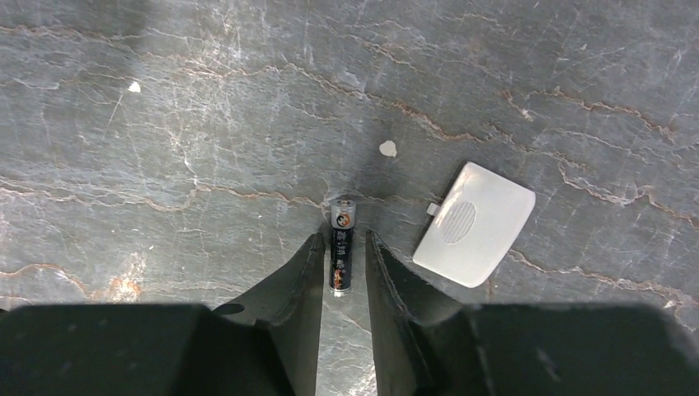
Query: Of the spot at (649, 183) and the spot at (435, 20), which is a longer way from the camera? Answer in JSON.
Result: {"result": "spot at (649, 183)"}
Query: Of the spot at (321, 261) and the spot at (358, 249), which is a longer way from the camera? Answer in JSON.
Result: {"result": "spot at (358, 249)"}
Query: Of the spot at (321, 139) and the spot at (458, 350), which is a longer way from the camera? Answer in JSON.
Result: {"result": "spot at (321, 139)"}
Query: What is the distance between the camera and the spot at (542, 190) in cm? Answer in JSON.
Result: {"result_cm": 14.9}
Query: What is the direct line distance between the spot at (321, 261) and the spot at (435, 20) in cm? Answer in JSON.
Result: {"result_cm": 9.4}
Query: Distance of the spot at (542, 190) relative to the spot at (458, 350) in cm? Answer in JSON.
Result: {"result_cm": 13.4}
